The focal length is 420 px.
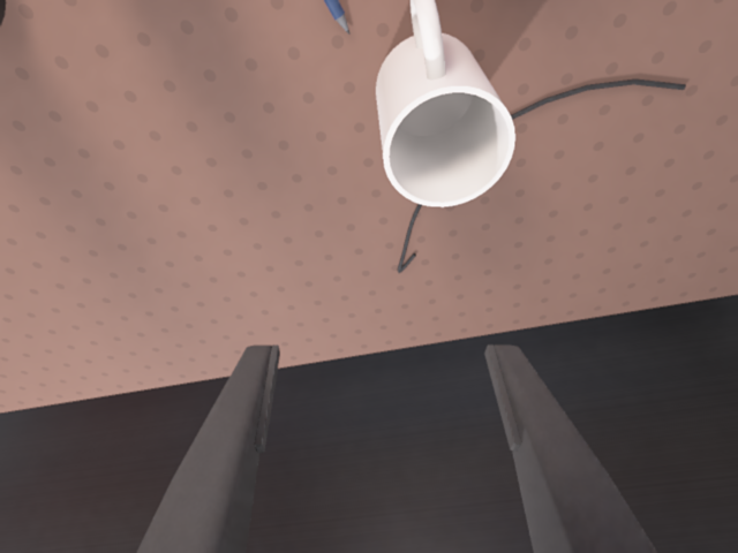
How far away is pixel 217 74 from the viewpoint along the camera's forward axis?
11.39 inches

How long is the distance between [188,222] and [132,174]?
58 millimetres

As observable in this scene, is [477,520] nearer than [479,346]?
Yes

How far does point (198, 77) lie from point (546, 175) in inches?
10.94

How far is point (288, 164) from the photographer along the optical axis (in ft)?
1.112

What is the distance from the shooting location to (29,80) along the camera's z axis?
0.288 metres

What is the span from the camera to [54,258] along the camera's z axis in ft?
1.313

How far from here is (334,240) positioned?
396 mm

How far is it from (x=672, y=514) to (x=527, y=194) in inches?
17.17

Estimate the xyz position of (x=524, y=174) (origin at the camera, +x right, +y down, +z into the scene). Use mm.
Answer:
(130, -85, 353)

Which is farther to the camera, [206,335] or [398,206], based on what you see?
[206,335]

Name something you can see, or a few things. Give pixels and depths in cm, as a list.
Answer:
- mug [444,127]: 31.7 cm

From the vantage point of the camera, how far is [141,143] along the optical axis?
322 millimetres

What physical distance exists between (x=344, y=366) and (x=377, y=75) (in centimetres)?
54.6

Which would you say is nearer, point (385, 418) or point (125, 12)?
point (125, 12)

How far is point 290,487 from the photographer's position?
0.621 m

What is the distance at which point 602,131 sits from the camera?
0.329 m

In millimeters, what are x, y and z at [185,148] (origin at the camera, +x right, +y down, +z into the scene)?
(-142, -99, 326)
